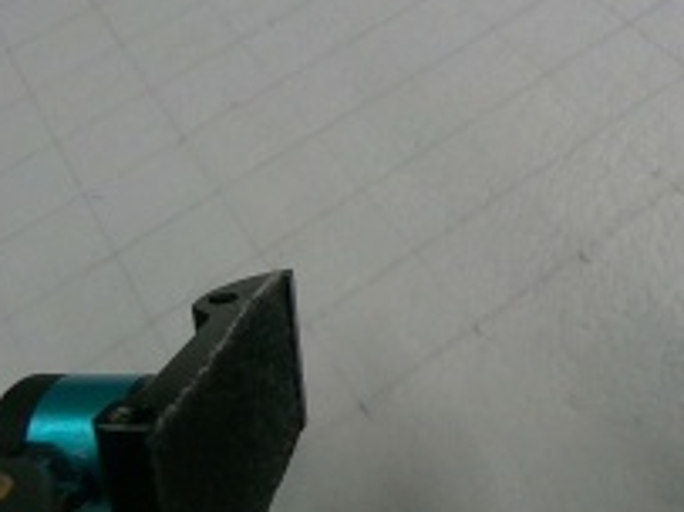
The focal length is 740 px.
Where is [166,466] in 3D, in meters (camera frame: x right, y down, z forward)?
(-0.015, 0.019, 0.068)

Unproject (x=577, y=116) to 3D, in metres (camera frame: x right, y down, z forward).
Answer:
(0.049, -0.029, 0.148)

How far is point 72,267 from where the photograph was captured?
161mm

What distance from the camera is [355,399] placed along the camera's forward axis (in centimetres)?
12.8

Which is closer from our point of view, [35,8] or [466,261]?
[466,261]

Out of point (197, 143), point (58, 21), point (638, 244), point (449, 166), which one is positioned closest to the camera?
point (638, 244)

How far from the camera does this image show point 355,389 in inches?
5.07

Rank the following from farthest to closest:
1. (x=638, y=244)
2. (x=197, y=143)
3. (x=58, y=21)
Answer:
(x=58, y=21), (x=197, y=143), (x=638, y=244)

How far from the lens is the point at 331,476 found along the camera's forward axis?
12.2 centimetres

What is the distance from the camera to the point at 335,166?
15.7cm

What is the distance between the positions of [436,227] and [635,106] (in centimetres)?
4.9

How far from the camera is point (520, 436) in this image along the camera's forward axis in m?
0.116

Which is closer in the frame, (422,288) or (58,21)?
(422,288)

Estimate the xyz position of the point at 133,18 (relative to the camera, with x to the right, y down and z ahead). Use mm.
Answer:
(-52, -60, 202)

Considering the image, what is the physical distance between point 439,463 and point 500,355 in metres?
0.021

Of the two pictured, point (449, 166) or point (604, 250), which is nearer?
point (604, 250)

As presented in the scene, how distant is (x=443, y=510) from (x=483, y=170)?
2.66 inches

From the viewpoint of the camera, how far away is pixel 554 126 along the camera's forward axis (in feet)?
0.485

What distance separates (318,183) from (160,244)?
0.112 feet

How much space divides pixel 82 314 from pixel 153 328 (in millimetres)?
16

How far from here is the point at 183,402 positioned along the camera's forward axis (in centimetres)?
7.1

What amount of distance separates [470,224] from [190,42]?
9.1cm

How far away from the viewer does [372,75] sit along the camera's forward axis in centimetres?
16.9
